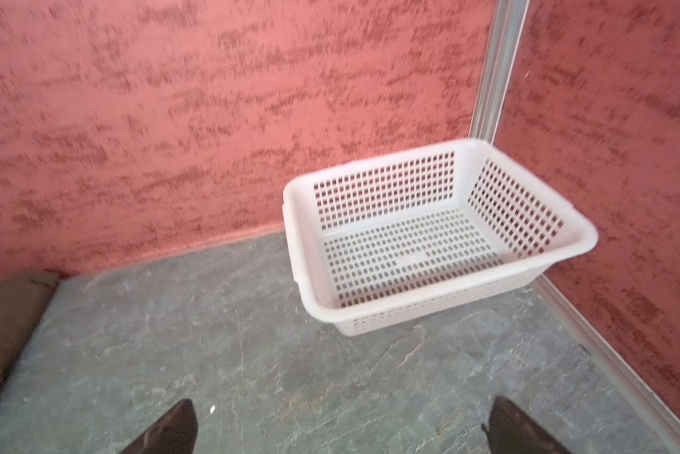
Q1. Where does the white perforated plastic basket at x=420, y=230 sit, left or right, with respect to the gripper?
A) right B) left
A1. A

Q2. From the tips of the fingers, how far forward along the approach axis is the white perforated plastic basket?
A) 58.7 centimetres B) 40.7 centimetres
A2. B

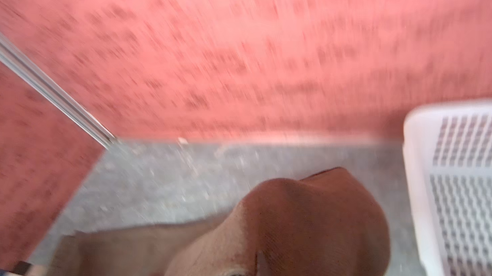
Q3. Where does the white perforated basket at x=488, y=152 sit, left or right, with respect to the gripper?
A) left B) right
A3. B

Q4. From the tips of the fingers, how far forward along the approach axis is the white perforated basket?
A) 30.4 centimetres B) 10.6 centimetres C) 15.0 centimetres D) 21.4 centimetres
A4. D

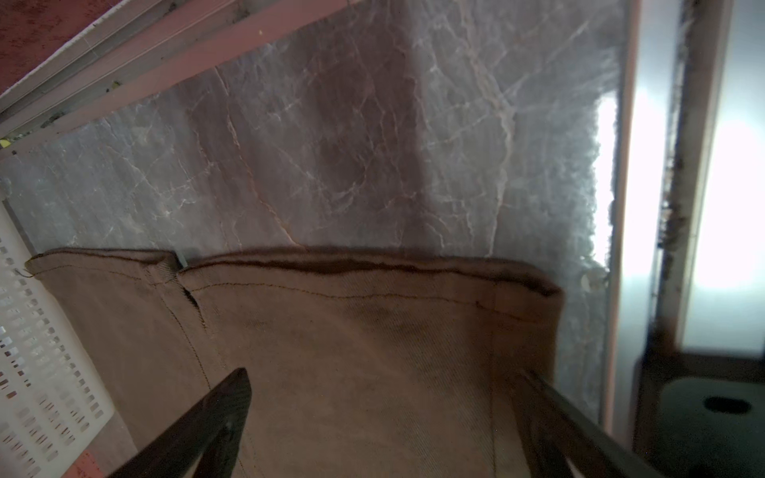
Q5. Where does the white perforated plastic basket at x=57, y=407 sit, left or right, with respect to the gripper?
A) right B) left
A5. B

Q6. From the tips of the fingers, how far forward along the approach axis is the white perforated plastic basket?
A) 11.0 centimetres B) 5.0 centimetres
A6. A

